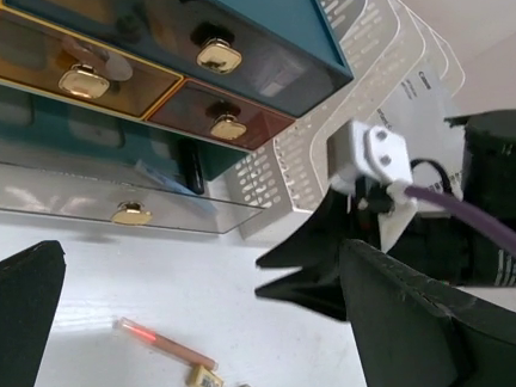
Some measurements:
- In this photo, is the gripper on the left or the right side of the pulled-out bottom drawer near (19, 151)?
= right
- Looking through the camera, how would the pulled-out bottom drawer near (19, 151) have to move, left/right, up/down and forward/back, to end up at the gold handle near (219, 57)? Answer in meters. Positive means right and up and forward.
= (0.192, 0.071, -0.061)
